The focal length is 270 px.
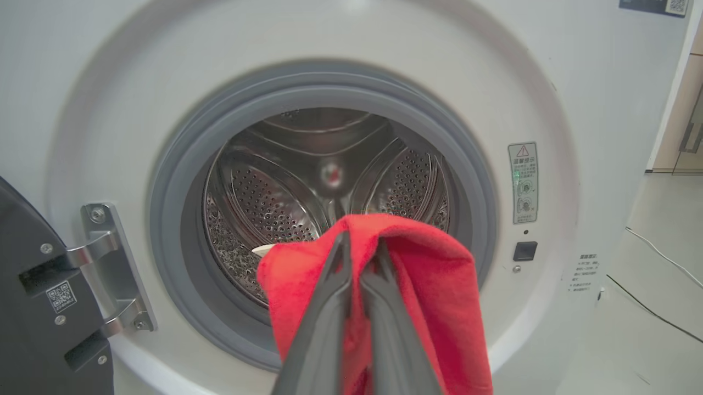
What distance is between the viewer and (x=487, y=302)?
27.9 cm

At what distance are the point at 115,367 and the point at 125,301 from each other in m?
0.083

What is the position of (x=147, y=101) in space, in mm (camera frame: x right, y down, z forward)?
(-149, -66, 189)

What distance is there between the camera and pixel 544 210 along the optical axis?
0.246m

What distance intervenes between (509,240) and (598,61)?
16.1 cm

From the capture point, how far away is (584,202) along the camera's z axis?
0.747 feet

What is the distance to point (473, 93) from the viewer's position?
0.204 meters

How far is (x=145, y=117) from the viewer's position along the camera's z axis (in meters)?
0.193

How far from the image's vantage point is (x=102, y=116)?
0.187 meters

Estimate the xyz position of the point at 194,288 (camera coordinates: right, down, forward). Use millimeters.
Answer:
(-151, 92, 253)

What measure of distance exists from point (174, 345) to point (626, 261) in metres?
1.514

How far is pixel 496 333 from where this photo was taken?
29.2 cm

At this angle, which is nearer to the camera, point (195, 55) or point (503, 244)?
point (195, 55)

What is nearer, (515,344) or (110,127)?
(110,127)

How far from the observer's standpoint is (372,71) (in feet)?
0.639

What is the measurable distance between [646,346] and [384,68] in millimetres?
1019

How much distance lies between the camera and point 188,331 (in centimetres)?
26.3

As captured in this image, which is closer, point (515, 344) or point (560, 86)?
point (560, 86)

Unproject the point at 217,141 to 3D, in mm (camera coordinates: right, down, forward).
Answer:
(-103, -39, 205)

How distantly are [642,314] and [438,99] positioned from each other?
1.092 metres

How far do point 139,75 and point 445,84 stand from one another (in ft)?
0.720
